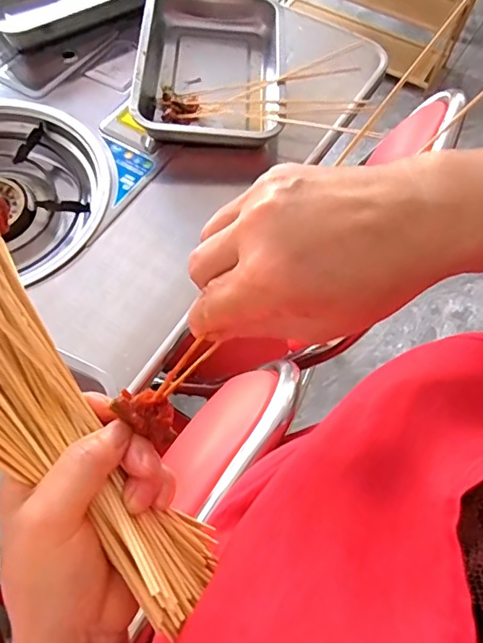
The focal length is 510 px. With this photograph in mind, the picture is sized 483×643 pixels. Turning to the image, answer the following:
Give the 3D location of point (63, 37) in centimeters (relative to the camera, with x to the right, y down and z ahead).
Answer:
(-28.6, -45.5, 81.7)

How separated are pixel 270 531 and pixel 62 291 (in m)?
0.457

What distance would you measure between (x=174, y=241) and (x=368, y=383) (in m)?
0.462

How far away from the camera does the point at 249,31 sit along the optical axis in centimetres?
85.8

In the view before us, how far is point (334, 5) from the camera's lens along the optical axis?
1973mm

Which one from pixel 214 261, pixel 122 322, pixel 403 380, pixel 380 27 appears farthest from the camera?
pixel 380 27

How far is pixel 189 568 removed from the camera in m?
0.243

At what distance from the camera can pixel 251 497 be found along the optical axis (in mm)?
340

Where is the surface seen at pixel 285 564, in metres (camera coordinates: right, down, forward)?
(0.018, 0.099, 0.209)

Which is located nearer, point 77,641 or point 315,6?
point 77,641

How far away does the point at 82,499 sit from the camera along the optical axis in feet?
0.729

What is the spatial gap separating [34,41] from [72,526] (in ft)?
2.728

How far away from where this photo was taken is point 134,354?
592mm

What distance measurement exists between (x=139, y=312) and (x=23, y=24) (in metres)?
0.563

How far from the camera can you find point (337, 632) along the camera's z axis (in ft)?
0.576

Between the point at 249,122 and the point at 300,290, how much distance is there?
0.611 meters

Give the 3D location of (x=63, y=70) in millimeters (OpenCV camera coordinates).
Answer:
(-284, -399, 808)

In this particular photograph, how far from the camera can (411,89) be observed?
6.119 ft

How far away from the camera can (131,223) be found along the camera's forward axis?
0.685m

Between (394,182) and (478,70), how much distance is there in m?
2.213

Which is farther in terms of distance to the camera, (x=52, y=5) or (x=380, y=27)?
(x=380, y=27)

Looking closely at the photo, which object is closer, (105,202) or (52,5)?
(105,202)

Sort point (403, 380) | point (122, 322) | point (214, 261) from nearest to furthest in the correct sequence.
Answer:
point (214, 261)
point (403, 380)
point (122, 322)
